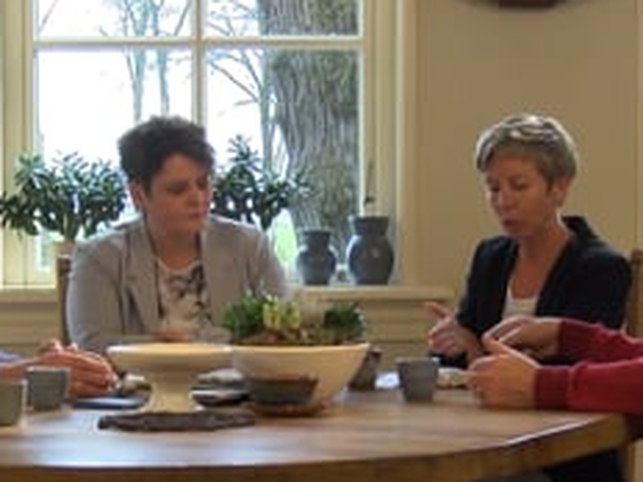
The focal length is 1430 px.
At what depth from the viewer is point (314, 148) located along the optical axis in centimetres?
358

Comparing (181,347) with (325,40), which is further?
(325,40)

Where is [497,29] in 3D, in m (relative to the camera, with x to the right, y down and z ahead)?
(0.42, -0.50, 3.44)

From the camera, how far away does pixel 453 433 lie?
1669 mm

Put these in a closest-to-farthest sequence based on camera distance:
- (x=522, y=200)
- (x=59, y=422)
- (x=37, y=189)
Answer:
(x=59, y=422)
(x=522, y=200)
(x=37, y=189)

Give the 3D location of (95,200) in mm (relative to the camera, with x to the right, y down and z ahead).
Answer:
(-522, -93, 3274)

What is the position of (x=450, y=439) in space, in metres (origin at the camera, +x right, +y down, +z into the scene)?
(0.15, 0.22, 1.62)

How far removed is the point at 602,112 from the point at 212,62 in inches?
37.7

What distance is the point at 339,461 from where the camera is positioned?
1445mm

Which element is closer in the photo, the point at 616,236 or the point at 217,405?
the point at 217,405

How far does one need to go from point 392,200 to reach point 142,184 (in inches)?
37.3

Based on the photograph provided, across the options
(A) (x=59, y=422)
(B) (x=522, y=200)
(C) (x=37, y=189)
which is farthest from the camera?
(C) (x=37, y=189)

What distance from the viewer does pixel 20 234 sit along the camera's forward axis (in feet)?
11.4

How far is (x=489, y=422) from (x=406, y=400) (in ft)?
0.92

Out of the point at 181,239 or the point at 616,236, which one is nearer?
the point at 181,239

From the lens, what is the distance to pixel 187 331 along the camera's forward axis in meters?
2.65

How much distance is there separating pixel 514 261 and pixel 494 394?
2.58 ft

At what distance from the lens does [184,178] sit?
270cm

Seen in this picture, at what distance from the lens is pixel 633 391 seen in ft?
6.11

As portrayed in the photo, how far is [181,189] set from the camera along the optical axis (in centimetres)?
270

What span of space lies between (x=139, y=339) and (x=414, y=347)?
0.93 m

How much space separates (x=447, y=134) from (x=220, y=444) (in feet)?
6.45

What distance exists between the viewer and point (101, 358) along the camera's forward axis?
2.35 metres
